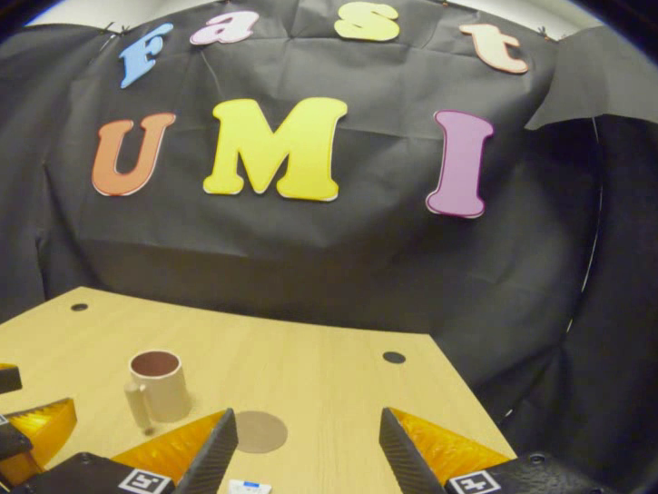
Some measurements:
Query: Is the spot at [364, 184] more distant from the camera than 33 centimeters?
Result: Yep.
Query: The spot at [320, 86] is how far from the camera? Reply in plain English.
Result: About 66.7 centimeters.
Query: Range to the spot at [488, 291]? Reply in plain English.
Result: Close to 67.0 centimeters.
Query: If I'm looking through this camera, how far away is the spot at [497, 354]? Reply in plain English.
Result: Approximately 66.7 centimeters.
Query: How far back from the lens is the spot at [399, 341]? Reply in plain English.
Result: It's roughly 66.9 centimeters from the lens.
Query: The spot at [485, 168] is less than 50 centimeters from camera, true?
Result: Nope.
